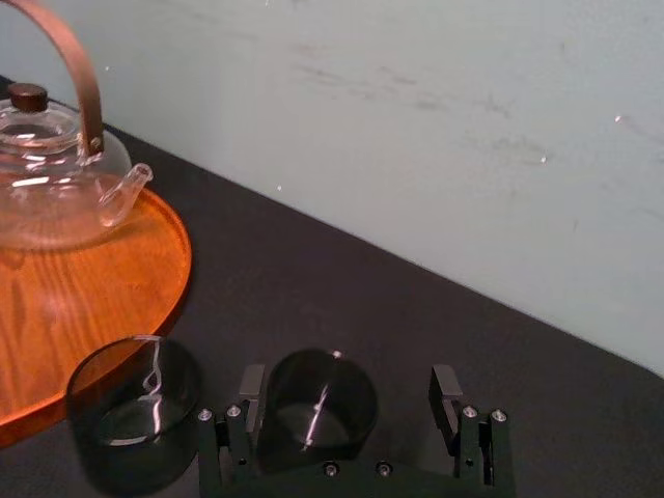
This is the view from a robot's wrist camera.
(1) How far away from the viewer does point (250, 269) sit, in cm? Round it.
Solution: I'd say 40 centimeters.
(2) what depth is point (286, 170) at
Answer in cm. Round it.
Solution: It's about 50 centimeters away.
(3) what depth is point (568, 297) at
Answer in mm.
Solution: Point (568, 297) sits about 430 millimeters away.
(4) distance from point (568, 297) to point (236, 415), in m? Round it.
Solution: Approximately 0.40 meters.
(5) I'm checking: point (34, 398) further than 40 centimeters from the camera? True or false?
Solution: False.
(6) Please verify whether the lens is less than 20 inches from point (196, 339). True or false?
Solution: True.
